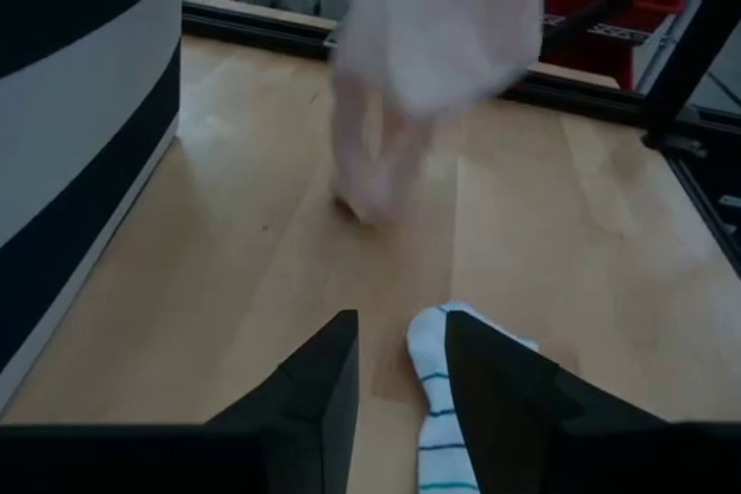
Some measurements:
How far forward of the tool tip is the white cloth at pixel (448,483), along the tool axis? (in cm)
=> 7 centimeters.
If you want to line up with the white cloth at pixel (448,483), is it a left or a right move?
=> Right.
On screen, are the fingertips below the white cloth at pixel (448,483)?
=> No.
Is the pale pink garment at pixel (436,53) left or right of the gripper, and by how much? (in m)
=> 0.03 meters to the right.
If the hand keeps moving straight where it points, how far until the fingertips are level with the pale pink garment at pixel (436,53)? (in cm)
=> 16 centimeters.
